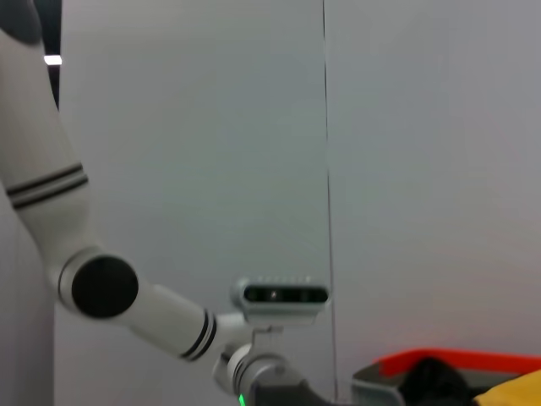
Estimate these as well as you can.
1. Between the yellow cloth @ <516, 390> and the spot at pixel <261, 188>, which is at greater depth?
The spot at pixel <261, 188>.
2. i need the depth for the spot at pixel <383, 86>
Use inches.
Approx. 31.1 inches.
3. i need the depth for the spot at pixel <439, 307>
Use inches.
Approx. 29.3 inches.
